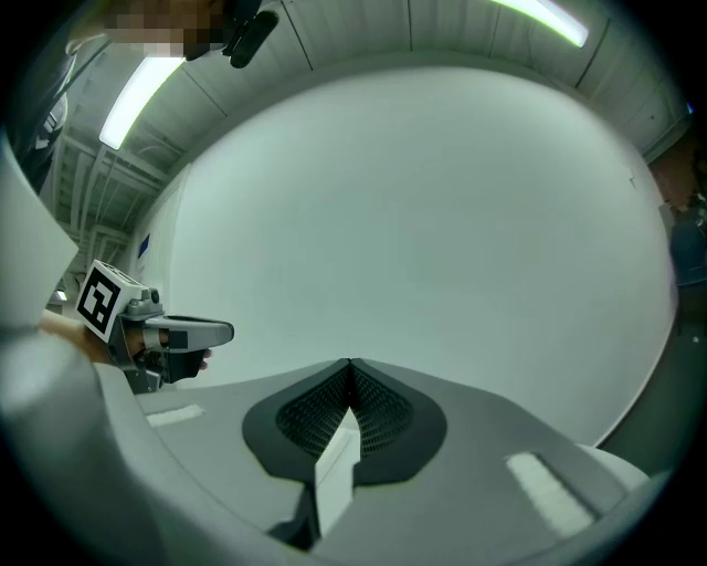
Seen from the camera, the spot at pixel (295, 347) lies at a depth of 387 mm.
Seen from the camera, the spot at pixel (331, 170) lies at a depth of 438 mm.
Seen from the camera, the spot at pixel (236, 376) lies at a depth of 414 mm.
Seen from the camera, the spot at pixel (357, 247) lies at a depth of 389 mm.
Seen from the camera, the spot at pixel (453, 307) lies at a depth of 327 mm.
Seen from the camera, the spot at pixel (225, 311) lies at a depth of 450 mm.
